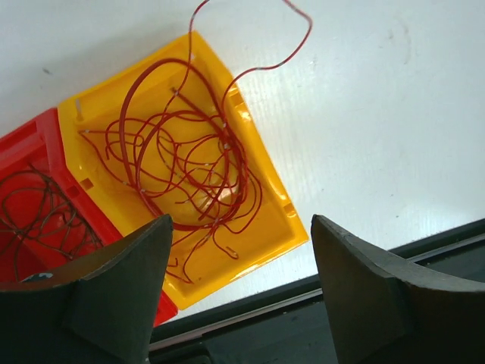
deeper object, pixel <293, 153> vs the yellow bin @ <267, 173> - pixel <293, 153>
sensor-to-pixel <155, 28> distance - 9.5 in
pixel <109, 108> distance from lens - 8.5 in
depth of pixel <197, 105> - 10.3 in
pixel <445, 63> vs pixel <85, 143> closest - pixel <85, 143>
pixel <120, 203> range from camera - 8.4 in
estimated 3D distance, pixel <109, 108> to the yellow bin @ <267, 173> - 4.9 in
